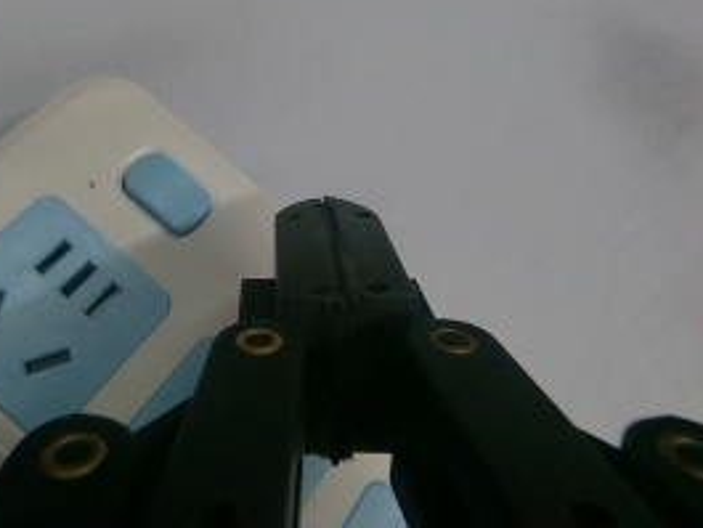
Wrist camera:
**To drag the blue switch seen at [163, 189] across to the power strip, does it go up or down in the image?**
down

**Horizontally in the photo, is the path from the blue switch to the power strip to the right or to the left?**
left

